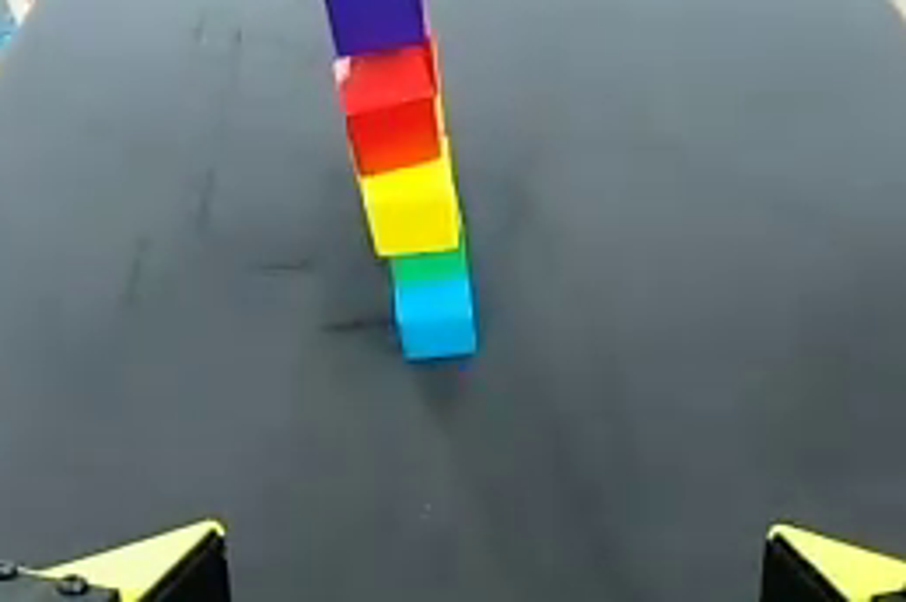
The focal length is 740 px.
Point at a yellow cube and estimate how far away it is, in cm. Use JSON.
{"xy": [407, 201], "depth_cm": 24.9}
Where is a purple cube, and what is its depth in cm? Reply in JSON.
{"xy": [376, 5], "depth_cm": 22.0}
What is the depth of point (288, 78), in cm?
42.7
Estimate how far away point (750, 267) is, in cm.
33.5
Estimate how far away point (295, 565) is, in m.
0.26
